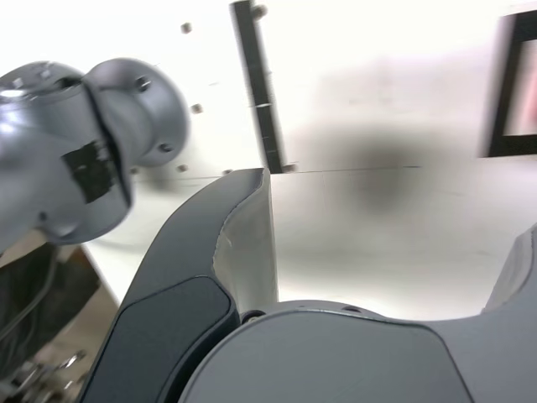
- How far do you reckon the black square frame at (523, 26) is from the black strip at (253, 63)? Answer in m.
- They're about 0.190 metres apart.
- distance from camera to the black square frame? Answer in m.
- Close to 0.220 metres.
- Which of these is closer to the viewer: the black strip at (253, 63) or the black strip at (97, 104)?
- The black strip at (97, 104) sits closer.
